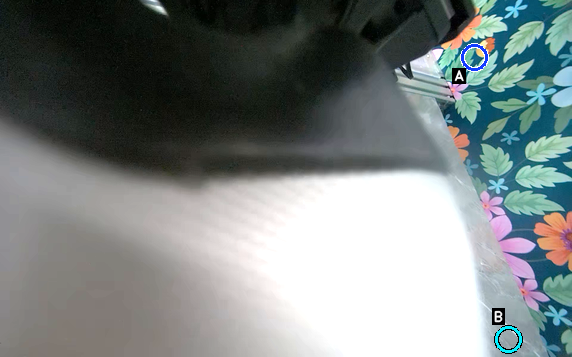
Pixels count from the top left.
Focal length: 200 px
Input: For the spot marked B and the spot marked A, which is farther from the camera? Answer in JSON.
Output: {"value": "spot marked A"}
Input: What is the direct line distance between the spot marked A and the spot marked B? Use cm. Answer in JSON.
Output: {"value_cm": 58.1}
